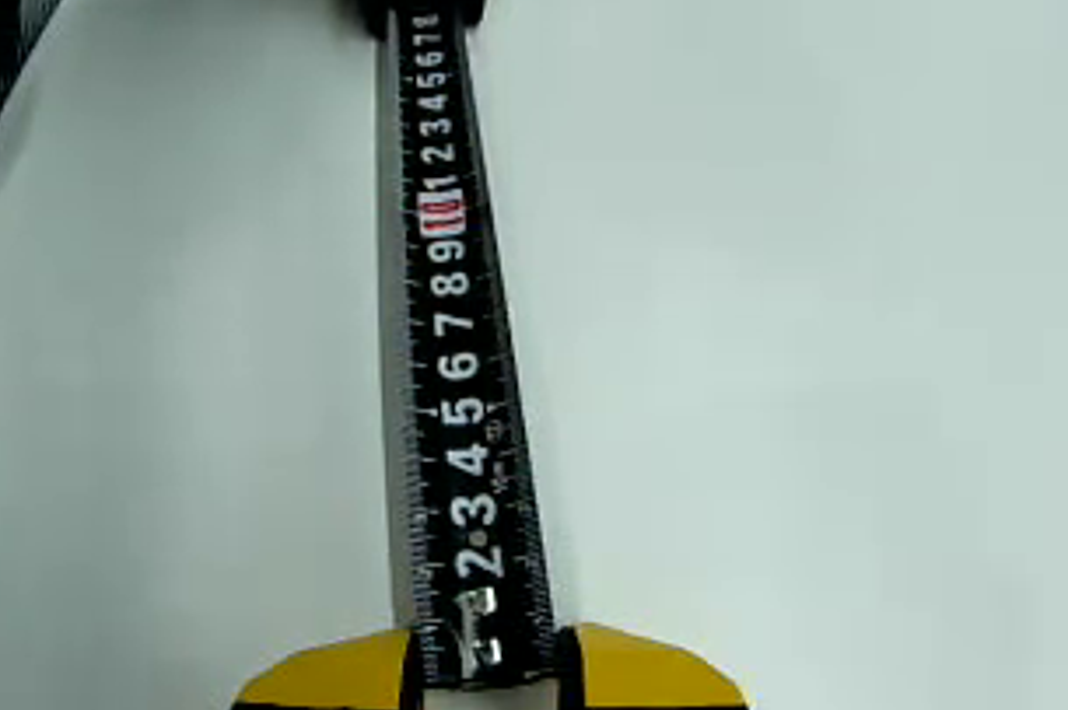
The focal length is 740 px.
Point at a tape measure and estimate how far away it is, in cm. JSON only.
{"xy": [477, 585], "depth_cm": 12.0}
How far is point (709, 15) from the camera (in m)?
0.239
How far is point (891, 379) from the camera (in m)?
0.158
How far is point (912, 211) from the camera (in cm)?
18.8
